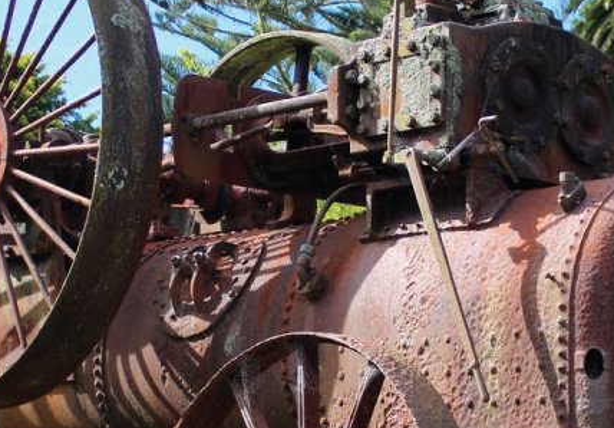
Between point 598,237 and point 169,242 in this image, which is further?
point 169,242

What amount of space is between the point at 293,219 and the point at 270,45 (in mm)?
1026

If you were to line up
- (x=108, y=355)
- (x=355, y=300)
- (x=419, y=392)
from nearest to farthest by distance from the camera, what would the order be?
1. (x=419, y=392)
2. (x=355, y=300)
3. (x=108, y=355)

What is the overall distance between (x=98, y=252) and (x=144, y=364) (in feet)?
3.10

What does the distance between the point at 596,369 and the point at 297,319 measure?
1.54 m

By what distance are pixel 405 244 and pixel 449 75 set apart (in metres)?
0.72

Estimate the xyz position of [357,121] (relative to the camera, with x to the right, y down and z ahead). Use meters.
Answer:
(0.21, -0.38, 5.81)

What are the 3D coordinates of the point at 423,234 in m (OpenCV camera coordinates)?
(0.47, 0.08, 5.64)

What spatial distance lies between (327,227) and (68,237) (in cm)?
150

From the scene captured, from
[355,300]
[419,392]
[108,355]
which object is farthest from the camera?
[108,355]

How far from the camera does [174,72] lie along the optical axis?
2060 cm

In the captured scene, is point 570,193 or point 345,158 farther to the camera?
point 345,158

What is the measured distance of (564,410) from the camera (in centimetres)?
481

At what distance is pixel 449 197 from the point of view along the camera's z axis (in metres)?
5.73

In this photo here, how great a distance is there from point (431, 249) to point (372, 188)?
480mm

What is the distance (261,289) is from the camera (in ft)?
20.5

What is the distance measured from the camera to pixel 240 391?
18.0 ft

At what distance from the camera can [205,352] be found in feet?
20.8

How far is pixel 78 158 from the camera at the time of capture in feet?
23.7

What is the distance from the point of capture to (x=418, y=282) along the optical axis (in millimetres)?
5473

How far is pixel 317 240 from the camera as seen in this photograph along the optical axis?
6.23m

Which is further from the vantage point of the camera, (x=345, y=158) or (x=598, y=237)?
(x=345, y=158)

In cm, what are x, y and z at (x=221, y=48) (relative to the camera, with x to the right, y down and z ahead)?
(-126, -245, 2102)
